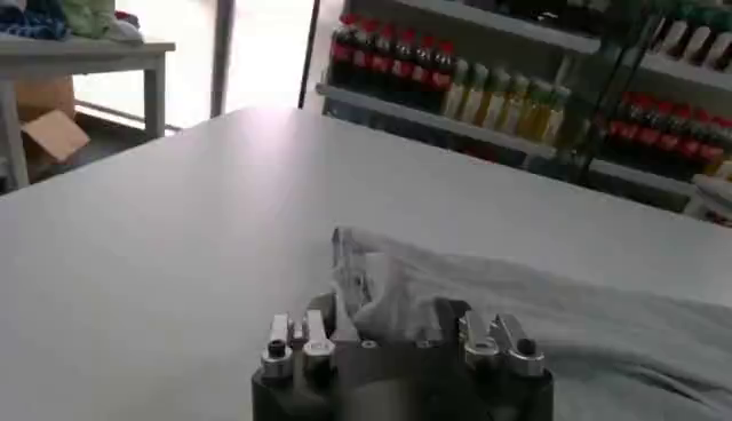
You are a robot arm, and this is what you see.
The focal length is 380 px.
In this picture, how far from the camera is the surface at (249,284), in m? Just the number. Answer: 0.24
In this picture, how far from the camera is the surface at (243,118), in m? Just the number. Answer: 0.54
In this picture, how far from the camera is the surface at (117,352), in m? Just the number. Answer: 0.17
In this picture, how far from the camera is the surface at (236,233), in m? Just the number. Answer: 0.28
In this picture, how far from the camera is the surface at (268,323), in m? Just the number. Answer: 0.21
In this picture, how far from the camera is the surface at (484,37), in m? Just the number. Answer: 1.55
